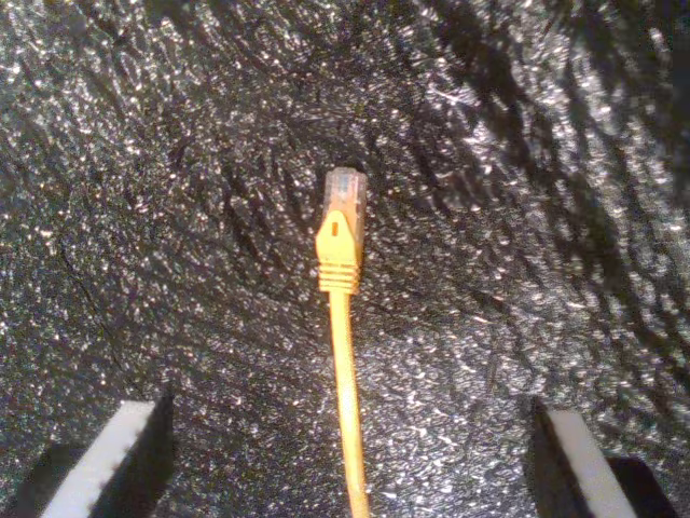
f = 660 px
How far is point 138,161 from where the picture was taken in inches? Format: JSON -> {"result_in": 8.1}
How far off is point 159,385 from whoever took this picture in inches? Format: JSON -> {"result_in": 8.9}
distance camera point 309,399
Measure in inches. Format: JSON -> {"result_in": 8.9}
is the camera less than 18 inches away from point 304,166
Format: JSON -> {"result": true}
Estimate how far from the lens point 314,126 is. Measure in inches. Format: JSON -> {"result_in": 8.0}
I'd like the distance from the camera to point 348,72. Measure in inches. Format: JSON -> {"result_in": 7.9}
